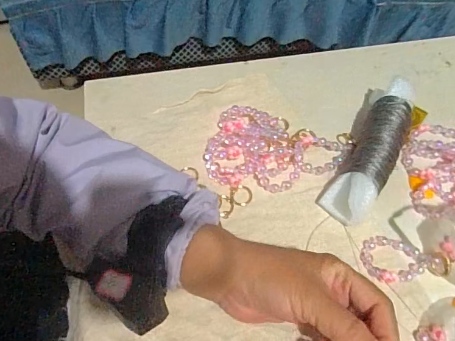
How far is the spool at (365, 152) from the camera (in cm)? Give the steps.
Opposite edges: (410, 84), (334, 219)
Real span ~ 16.5 cm
Apparent span = sqrt((410 - 334)**2 + (219 - 84)**2) = 155 px
Focal length ~ 370 px
Distance from the camera = focal length * real span / apparent span = 370 * 16.5 / 155 = 39.4 cm
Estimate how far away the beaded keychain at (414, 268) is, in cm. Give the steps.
Opposite edges: (359, 254), (449, 272)
Real span ~ 8.6 cm
Apparent span = sqrt((449 - 359)**2 + (272 - 254)**2) = 92 px
Distance from the camera = focal length * real span / apparent span = 370 * 8.6 / 92 = 34.6 cm
